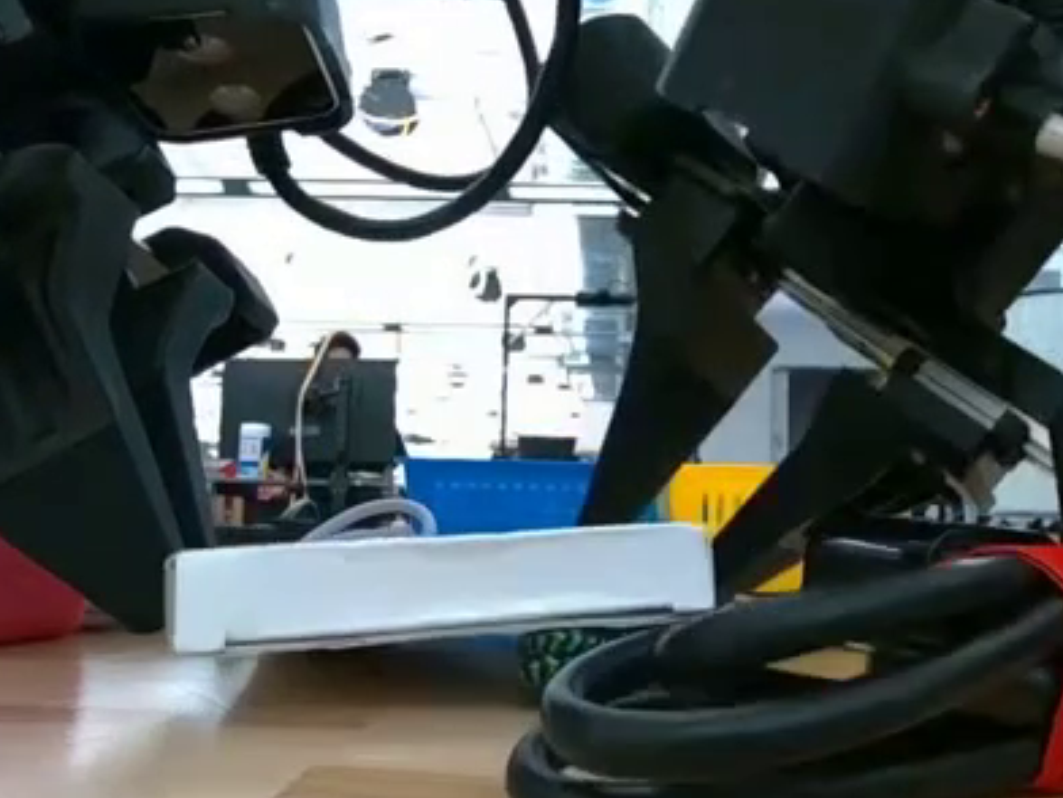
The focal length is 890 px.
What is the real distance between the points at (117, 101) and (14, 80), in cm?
2.9
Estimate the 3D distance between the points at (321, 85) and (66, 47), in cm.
4.8
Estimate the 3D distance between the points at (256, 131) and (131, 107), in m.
0.026
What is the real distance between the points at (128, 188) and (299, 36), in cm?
6.1
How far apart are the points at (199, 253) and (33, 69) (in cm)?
7.5
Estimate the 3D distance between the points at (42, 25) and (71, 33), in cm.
0.5
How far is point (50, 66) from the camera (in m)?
0.162
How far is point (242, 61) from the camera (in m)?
0.178
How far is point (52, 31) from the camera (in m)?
0.159
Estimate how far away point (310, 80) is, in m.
0.189
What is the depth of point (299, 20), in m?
0.164
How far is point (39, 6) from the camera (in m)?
0.157
